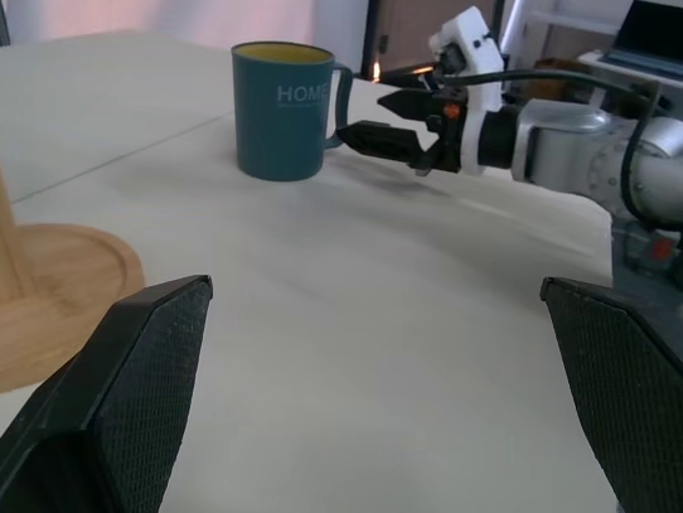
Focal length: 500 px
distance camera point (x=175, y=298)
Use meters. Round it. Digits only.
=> 0.08
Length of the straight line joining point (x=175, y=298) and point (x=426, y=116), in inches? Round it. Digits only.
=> 14
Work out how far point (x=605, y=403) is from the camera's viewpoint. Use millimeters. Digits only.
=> 80
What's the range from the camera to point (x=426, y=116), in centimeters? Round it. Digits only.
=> 41
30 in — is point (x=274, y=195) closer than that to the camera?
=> Yes
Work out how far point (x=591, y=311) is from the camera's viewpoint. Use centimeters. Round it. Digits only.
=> 9
